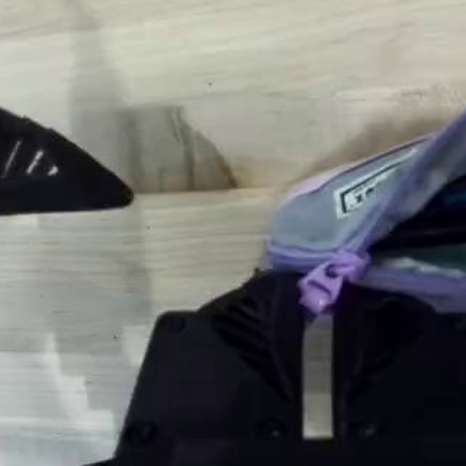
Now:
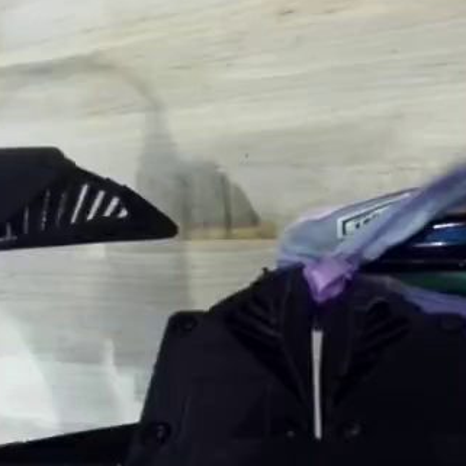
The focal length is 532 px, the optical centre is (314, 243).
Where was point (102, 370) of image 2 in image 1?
[40, 360]
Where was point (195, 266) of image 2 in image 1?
[149, 226]
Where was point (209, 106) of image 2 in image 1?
[159, 20]
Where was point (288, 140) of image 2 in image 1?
[263, 61]
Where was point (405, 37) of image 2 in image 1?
out of view
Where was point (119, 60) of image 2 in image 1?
out of view
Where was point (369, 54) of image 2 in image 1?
out of view
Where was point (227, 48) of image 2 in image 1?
out of view
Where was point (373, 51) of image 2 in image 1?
out of view
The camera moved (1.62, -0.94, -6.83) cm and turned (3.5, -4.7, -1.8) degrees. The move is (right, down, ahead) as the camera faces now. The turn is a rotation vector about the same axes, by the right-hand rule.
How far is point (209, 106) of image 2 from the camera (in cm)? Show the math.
In image 1: (159, 20)
Lens distortion: small
Corrected for the turn = (159, 20) rotated by (-3.5, 4.7, 1.8) degrees = (215, 57)
Disparity in y = 57 − 106 = -49 px
Pixels from centre = 57 − 243 = -186 px
Depth = (focal length × move down − pixels from centre × move ahead) / disparity = (532 × (-0.94) − (-186) × (-6.83)) / (-49) = (-500.08 − 1270.38) / (-49) = -1770.46 / (-49) = 36.1 cm
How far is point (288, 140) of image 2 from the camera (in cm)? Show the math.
In image 1: (263, 61)
Lens distortion: small
Corrected for the turn = (263, 61) rotated by (-3.5, 4.7, 1.8) degrees = (312, 96)
Disparity in y = 96 − 140 = -44 px
Pixels from centre = 96 − 243 = -147 px
Depth = (focal length × move down − pixels from centre × move ahead) / disparity = (532 × (-0.94) − (-147) × (-6.83)) / (-44) = (-500.08 − 1004.01) / (-44) = -1504.09 / (-44) = 34.2 cm
